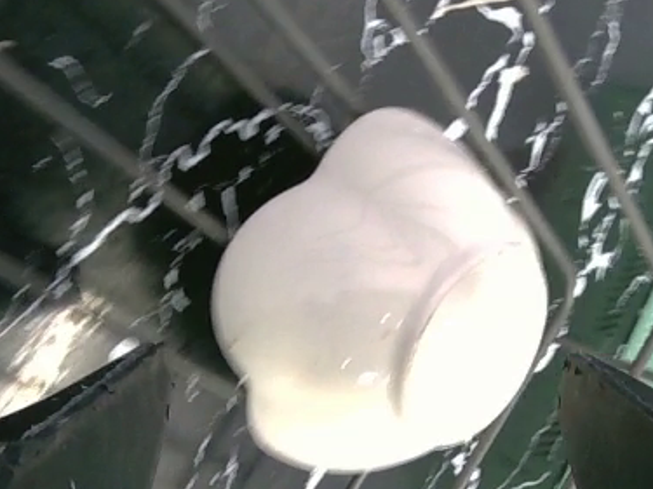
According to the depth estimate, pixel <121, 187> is 16.5 centimeters from the camera.
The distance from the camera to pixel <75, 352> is 16.9 centimeters.
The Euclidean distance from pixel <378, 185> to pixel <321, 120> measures 5.1 centimeters.
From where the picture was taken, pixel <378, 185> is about 15.2 centimeters away.
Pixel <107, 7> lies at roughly 15.2 centimeters from the camera.
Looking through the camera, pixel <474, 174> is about 16.0 centimeters away.
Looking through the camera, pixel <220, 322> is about 15.6 centimeters away.
